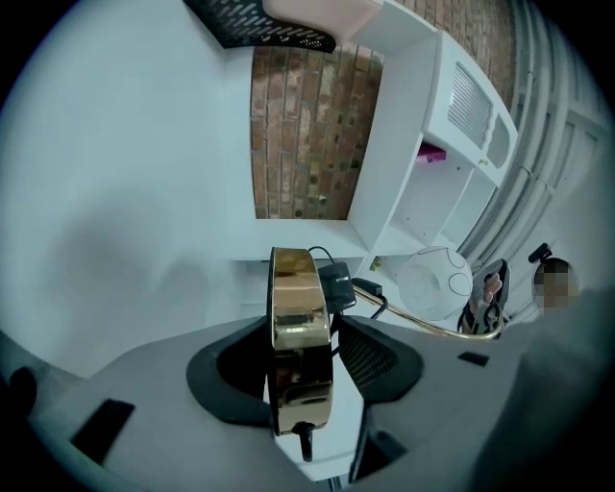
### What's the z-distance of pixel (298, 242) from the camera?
~51.3cm

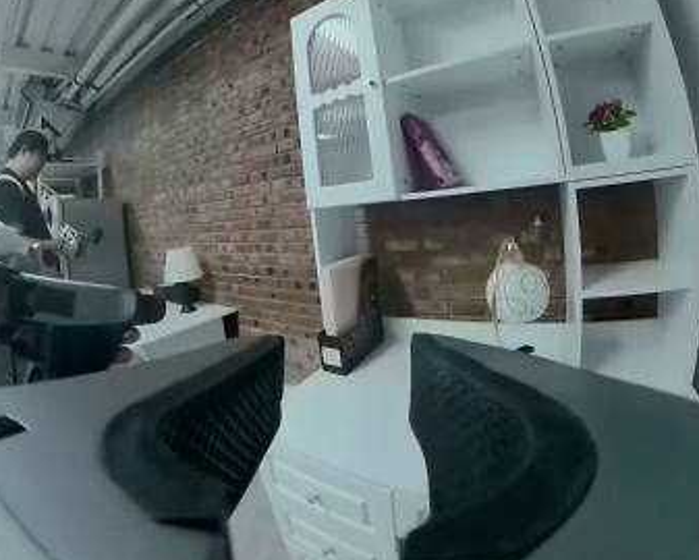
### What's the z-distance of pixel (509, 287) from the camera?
~62.0cm

